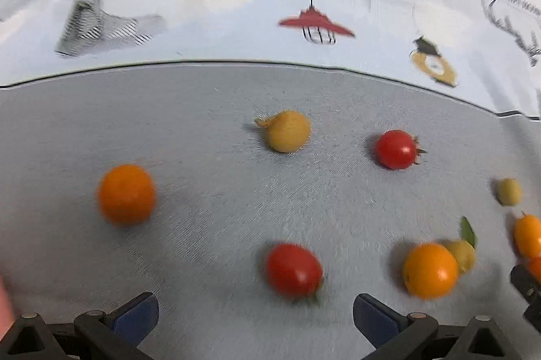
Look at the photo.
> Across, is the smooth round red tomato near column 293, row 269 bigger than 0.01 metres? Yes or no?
yes
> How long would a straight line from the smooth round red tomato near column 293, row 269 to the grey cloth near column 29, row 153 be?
0.229 metres
